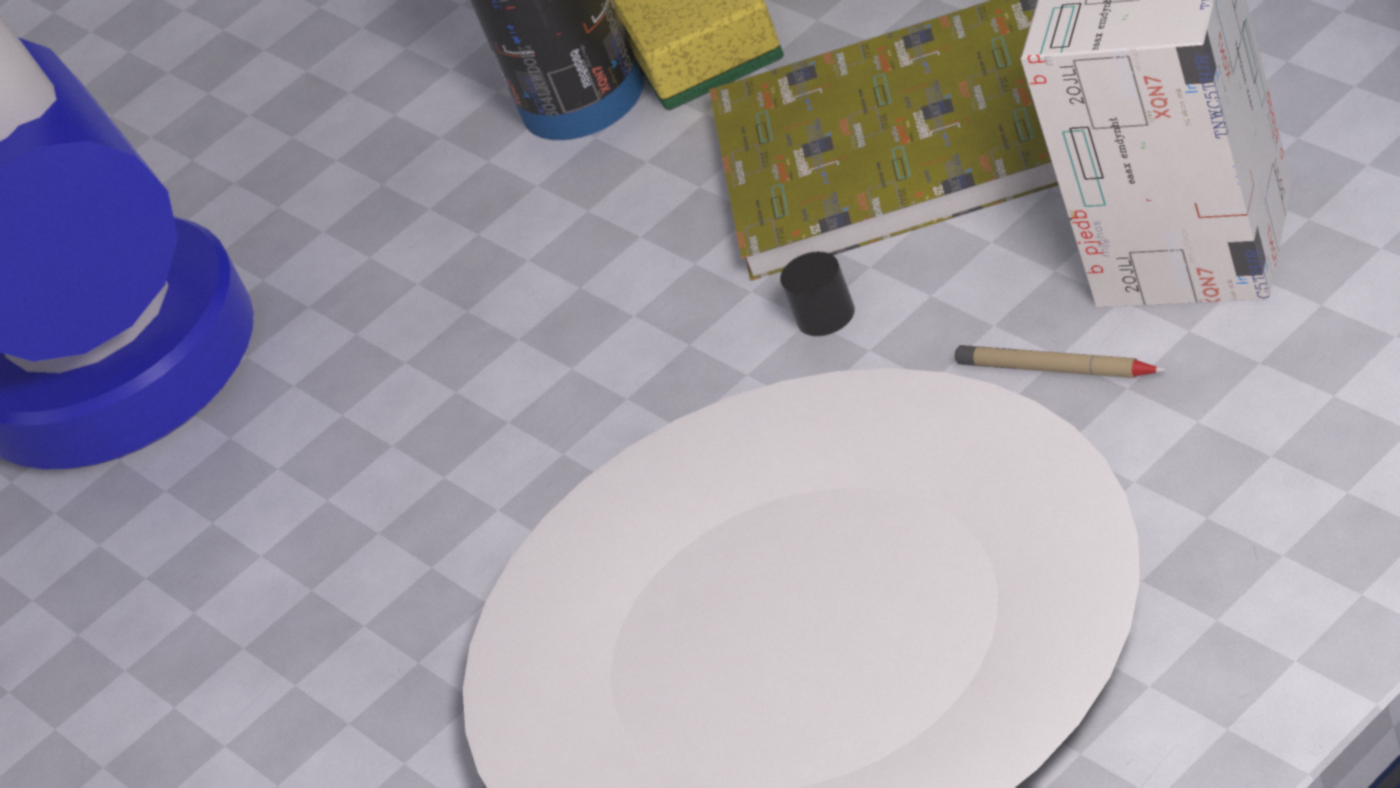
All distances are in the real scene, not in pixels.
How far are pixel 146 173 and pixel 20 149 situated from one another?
55 millimetres

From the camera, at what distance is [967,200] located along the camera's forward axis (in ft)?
4.643

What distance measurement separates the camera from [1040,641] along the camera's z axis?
3.988ft

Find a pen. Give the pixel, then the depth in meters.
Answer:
(1053,361), 1.326 meters

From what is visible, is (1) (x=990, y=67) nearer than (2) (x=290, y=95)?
Yes

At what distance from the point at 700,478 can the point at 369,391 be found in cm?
18.8

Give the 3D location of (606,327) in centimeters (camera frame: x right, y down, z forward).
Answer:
(-4.0, -2.8, 143.6)

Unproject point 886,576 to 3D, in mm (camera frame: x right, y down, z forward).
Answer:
(70, 68, 1272)

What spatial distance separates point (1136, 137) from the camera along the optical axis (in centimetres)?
128.2

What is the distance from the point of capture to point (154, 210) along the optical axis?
56.05 inches

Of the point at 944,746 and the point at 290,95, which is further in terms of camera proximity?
the point at 290,95

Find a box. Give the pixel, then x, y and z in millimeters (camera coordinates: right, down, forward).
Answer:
(1161, 146), at (174, -93, 1282)

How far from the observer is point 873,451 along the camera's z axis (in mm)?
1317

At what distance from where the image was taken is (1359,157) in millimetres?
1369

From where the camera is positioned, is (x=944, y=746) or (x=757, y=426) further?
(x=757, y=426)

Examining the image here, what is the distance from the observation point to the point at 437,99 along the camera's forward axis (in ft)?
5.238

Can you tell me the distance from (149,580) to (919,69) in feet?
1.300

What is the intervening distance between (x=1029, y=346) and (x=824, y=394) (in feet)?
0.275

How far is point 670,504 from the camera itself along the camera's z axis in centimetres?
132.8
